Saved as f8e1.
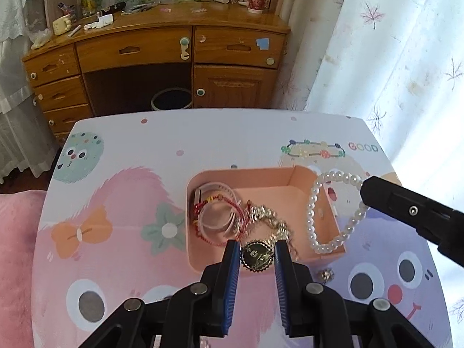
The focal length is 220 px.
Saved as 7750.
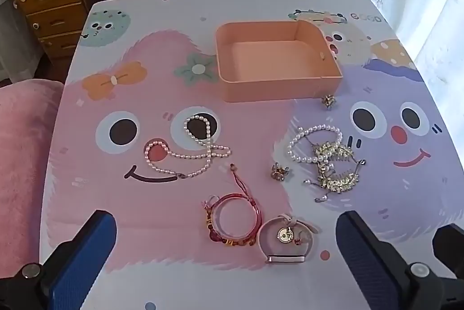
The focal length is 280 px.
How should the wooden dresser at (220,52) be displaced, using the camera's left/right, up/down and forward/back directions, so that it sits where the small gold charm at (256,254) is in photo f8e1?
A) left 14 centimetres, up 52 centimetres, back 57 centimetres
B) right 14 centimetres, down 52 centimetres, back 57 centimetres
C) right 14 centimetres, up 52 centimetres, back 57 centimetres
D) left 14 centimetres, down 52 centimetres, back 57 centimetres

B

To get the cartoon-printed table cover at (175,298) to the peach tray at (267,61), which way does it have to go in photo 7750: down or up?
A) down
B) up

B

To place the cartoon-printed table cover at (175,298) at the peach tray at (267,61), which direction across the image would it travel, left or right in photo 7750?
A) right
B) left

A

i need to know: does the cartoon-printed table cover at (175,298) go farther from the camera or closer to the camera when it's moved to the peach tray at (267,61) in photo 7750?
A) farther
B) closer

A

